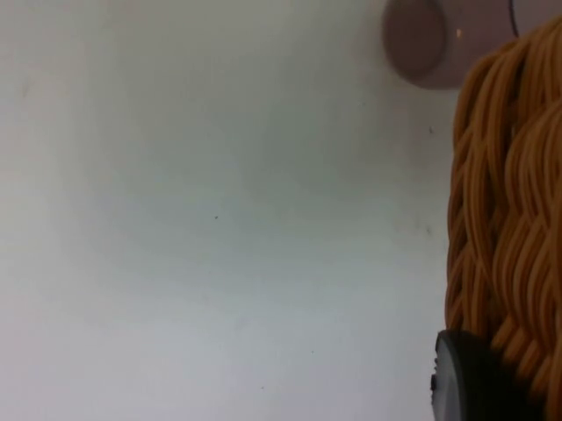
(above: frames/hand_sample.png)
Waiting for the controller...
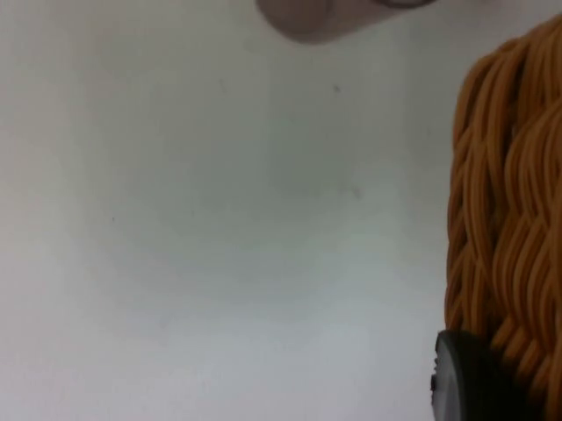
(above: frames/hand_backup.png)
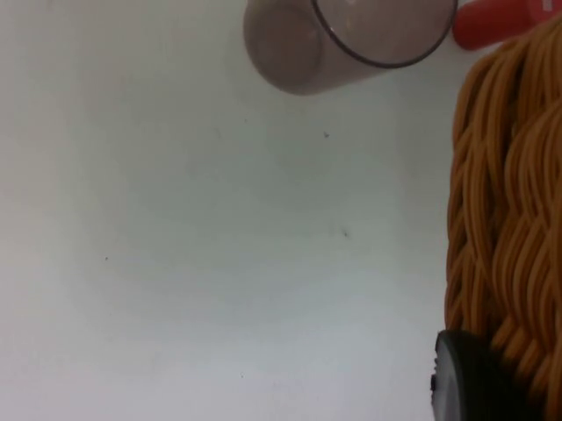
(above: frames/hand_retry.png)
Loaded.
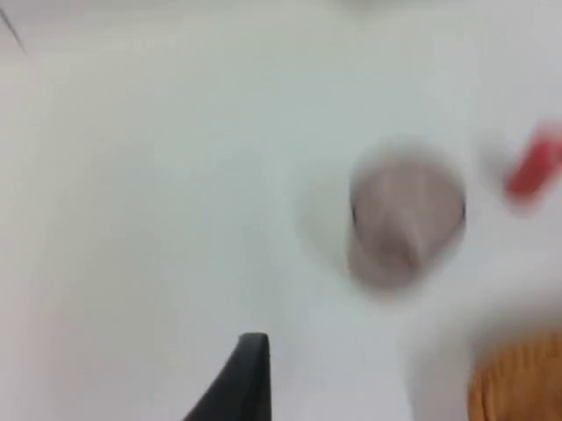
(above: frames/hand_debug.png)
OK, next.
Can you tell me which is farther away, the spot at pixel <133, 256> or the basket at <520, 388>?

The spot at pixel <133, 256>.

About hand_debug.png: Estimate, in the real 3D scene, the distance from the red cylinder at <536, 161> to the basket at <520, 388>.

0.162 metres.

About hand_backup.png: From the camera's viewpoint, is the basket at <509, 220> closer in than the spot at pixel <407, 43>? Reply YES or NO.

YES.

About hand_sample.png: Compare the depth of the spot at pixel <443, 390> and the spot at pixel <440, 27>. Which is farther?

The spot at pixel <440, 27>.

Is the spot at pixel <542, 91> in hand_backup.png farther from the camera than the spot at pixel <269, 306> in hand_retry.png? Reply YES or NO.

NO.

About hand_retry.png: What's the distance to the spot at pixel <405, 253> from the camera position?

0.340 metres.

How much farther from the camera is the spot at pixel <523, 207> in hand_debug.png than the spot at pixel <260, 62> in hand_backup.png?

0.148 metres.

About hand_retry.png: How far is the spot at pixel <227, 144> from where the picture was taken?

0.293 metres.

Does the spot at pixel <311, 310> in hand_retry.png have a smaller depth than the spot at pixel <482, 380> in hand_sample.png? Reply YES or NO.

NO.

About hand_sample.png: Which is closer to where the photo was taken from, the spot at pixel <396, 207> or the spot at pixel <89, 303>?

The spot at pixel <89, 303>.

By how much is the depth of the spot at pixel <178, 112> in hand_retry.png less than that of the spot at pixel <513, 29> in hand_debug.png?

0.209 metres.

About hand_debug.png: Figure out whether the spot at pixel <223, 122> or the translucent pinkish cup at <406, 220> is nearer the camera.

The translucent pinkish cup at <406, 220>.

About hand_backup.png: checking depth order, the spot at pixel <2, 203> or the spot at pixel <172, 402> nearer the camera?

The spot at pixel <2, 203>.

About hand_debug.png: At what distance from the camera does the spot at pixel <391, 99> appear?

0.472 metres.

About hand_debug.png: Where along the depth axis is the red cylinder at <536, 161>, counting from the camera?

0.398 metres.

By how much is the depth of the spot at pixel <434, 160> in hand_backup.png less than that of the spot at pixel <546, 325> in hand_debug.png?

0.068 metres.

